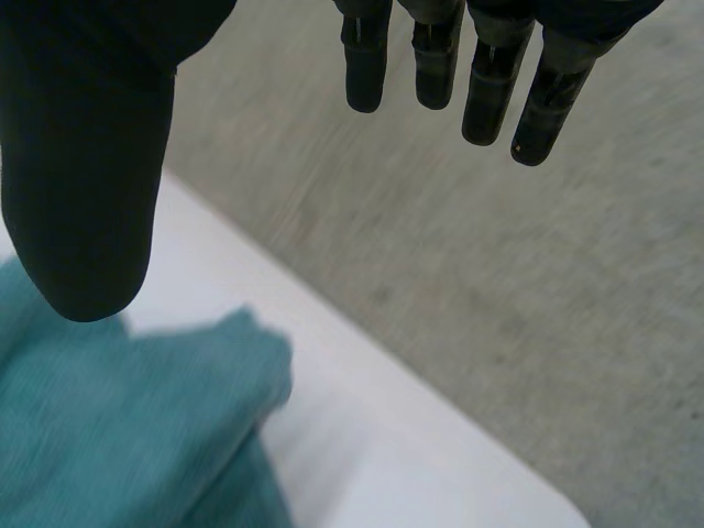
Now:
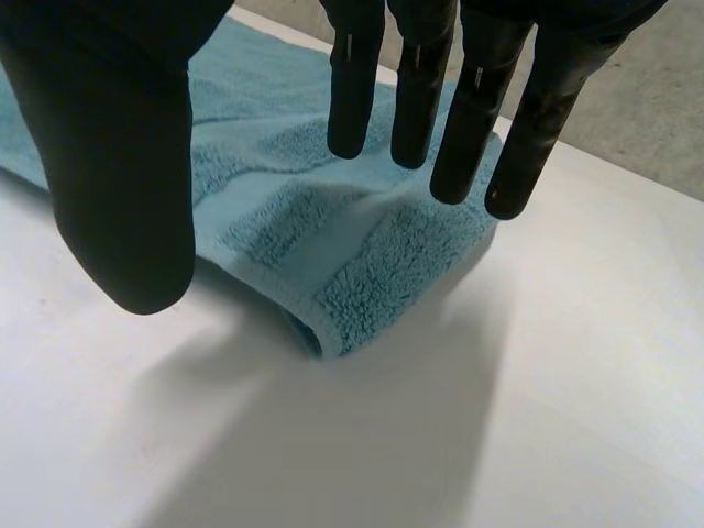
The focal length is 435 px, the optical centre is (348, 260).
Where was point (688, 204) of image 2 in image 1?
[553, 509]
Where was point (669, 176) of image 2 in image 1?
[543, 468]
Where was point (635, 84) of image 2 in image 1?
[523, 384]
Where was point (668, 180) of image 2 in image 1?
[541, 471]
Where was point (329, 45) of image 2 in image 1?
[277, 265]
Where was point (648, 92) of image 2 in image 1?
[532, 395]
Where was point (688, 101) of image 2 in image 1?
[561, 412]
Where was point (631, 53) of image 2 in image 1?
[523, 360]
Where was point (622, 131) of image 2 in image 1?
[509, 418]
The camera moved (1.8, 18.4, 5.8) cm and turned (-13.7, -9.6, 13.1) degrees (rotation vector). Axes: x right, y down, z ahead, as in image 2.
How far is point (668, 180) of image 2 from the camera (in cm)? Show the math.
In image 1: (541, 471)
Lens distortion: small
Without the rotation = (541, 471) rotated by (13.7, 9.6, -13.1) degrees = (651, 312)
Disparity in y = 312 - 180 = 132 px
Pixels from centre = 312 - 260 = 52 px
Depth = (focal length × move down - pixels from centre × move ahead) / disparity = (435 × 18.4 - 52 × 5.8) / 132 = (8004 - 301.6) / 132 = 7702.4 / 132 = 58.4 cm
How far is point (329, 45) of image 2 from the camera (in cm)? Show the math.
In image 1: (277, 265)
Lens distortion: small
Without the rotation = (277, 265) rotated by (13.7, 9.6, -13.1) degrees = (340, 169)
Disparity in y = 169 - 45 = 124 px
Pixels from centre = 169 - 260 = -91 px
Depth = (focal length × move down - pixels from centre × move ahead) / disparity = (435 × 18.4 - (-91) × 5.8) / 124 = (8004 - (-527.8)) / 124 = 8531.8 / 124 = 68.8 cm
